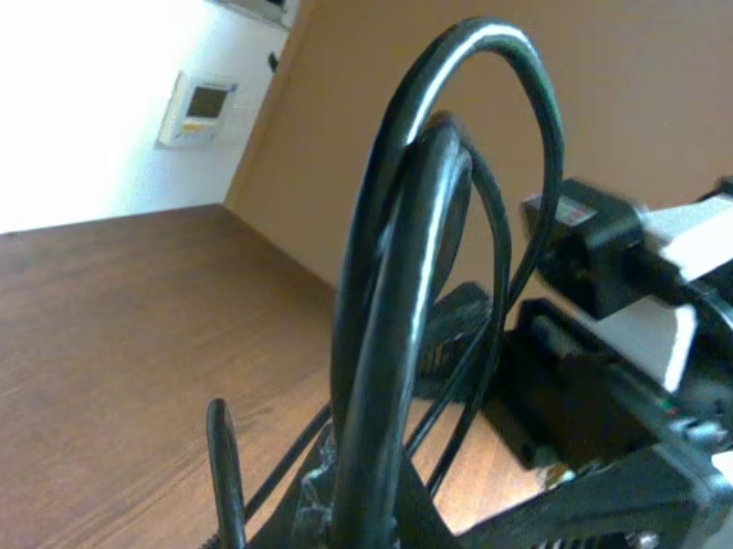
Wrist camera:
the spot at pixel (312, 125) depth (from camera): 95.9 cm
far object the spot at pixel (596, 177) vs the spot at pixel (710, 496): the spot at pixel (596, 177)
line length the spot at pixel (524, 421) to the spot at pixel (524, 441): 0.9 cm
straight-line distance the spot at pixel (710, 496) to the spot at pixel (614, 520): 2.7 cm
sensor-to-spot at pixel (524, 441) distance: 21.5 cm
